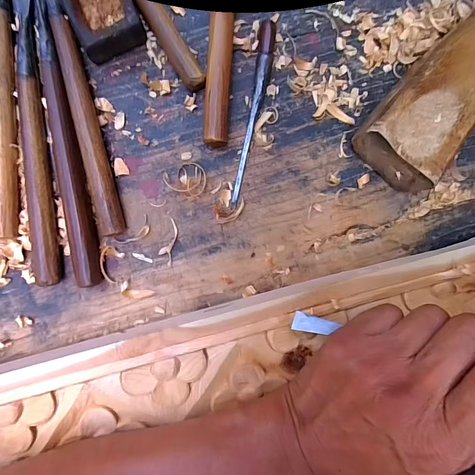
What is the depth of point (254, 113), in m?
0.258
